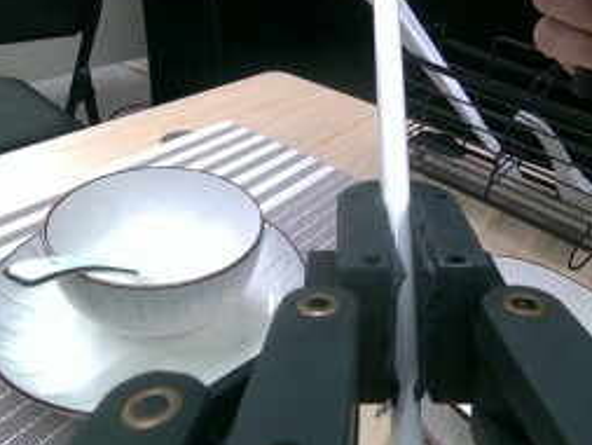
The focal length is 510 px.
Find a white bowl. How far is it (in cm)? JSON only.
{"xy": [169, 221], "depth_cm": 32.9}
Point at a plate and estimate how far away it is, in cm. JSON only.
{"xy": [64, 359], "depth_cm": 27.8}
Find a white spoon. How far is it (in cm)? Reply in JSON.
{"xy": [36, 270], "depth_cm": 21.3}
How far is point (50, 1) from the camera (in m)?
0.82
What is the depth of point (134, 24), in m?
1.99
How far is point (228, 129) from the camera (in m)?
0.55
